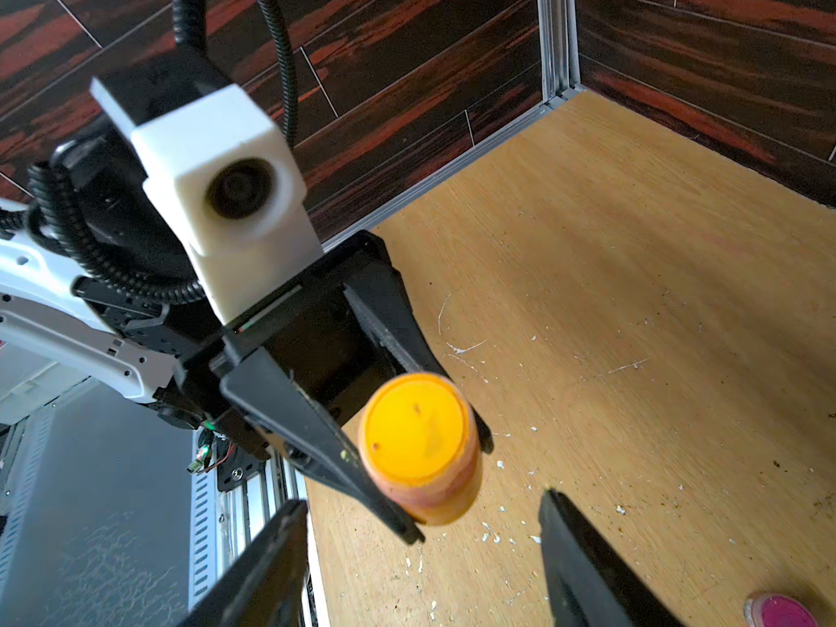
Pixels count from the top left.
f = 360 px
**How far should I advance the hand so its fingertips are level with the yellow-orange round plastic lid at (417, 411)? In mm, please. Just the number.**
21

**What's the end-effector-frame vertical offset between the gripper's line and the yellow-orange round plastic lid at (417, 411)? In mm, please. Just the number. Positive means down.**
-14

